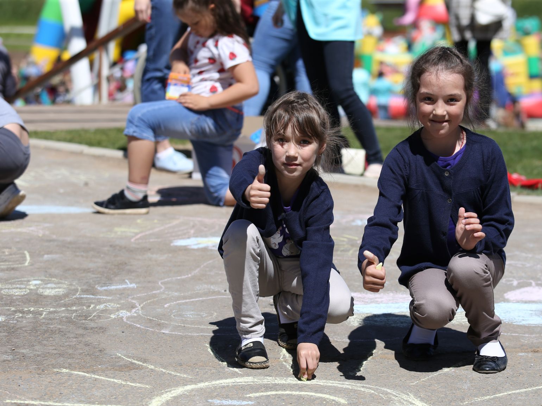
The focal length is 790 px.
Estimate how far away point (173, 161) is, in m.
6.363
